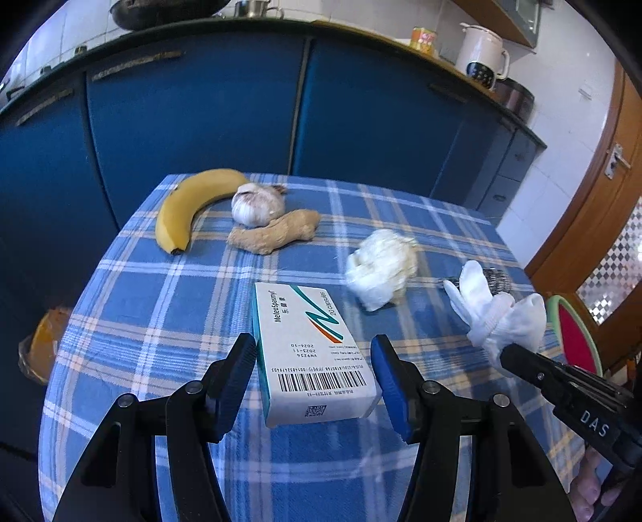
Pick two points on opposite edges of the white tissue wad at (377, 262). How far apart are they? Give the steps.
Physical size ≈ 5.2 cm
Edge pixels: (359, 245), (405, 289)
Size in pixels = √((405 - 359)² + (289 - 245)²) = 64 px
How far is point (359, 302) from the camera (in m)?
0.203
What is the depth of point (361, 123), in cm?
44.1
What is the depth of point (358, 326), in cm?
18.7
